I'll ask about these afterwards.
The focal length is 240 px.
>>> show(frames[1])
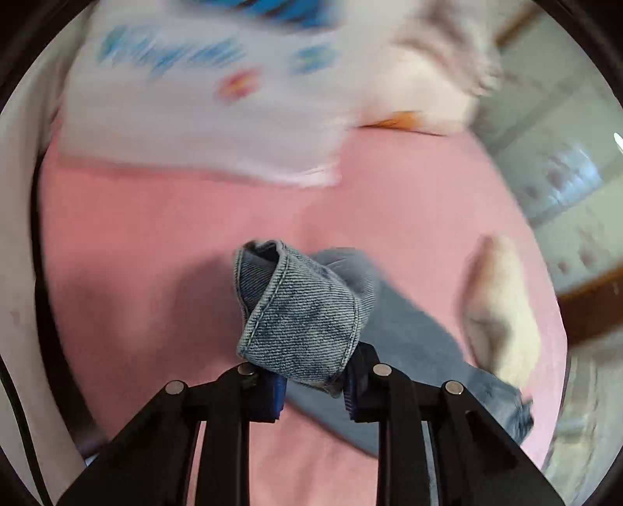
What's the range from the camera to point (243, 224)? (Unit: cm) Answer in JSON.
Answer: {"answer_cm": 23.0}
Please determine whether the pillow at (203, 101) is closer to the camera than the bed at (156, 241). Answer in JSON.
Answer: {"answer": true}
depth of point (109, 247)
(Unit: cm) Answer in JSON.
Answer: {"answer_cm": 16.2}
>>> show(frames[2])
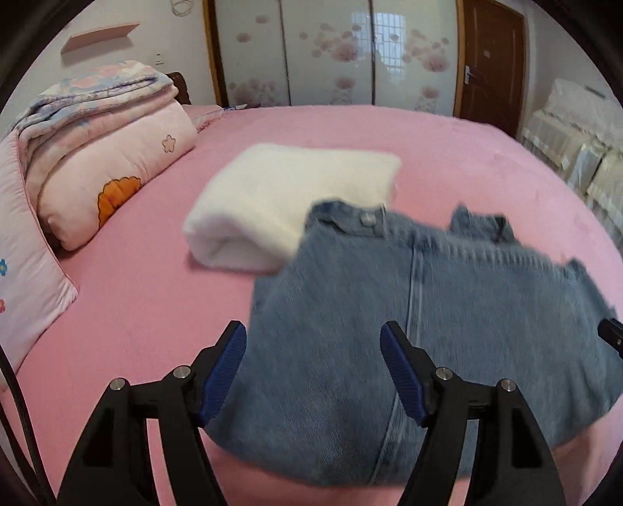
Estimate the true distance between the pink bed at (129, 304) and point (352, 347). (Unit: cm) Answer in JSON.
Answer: {"answer_cm": 29.4}
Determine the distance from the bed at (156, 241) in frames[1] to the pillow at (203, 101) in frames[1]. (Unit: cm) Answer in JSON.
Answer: {"answer_cm": 13.2}
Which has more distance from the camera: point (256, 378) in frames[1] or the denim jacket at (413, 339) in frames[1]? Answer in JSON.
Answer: {"answer": "denim jacket at (413, 339) in frames[1]"}
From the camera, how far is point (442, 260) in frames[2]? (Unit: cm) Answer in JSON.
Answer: {"answer_cm": 23.5}
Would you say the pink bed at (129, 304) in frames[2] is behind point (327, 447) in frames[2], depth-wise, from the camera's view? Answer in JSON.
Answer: {"answer": true}
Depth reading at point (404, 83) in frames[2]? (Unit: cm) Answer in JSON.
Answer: {"answer_cm": 137.1}
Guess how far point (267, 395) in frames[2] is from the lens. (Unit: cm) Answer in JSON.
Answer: {"answer_cm": 16.7}
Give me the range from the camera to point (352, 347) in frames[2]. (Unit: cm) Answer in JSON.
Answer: {"answer_cm": 19.1}
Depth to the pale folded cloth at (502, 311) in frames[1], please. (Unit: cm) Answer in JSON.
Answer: {"answer_cm": 27.8}
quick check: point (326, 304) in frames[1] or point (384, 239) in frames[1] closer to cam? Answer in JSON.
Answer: {"answer": "point (326, 304) in frames[1]"}
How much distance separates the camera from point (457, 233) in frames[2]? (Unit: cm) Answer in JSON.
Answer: {"answer_cm": 26.9}
